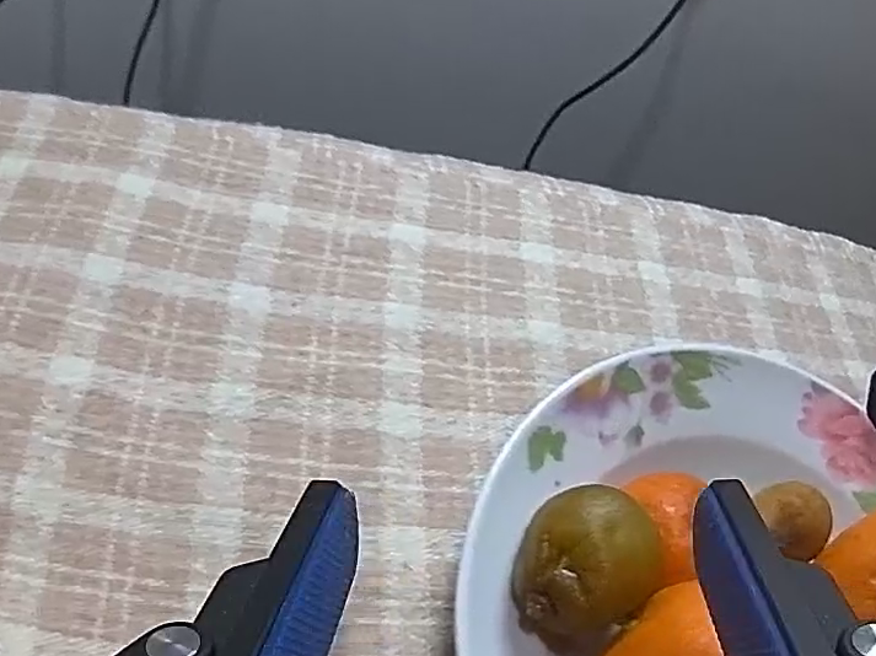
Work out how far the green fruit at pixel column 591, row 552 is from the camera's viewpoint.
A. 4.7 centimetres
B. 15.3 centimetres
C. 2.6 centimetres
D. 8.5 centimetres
B

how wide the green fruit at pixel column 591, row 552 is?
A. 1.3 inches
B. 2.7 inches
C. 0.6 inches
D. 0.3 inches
A

